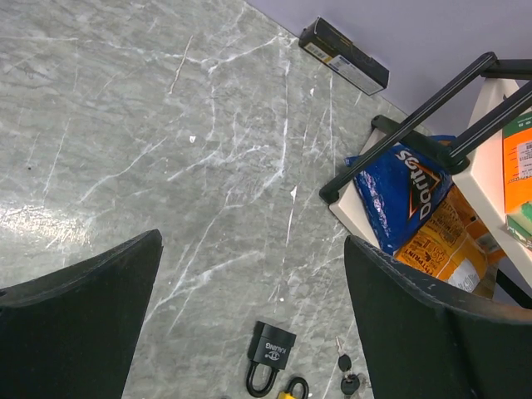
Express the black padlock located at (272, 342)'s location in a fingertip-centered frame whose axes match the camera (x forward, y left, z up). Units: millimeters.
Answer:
[270, -15, -165]
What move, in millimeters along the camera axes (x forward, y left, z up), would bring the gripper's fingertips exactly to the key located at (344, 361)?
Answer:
[356, -130, -232]
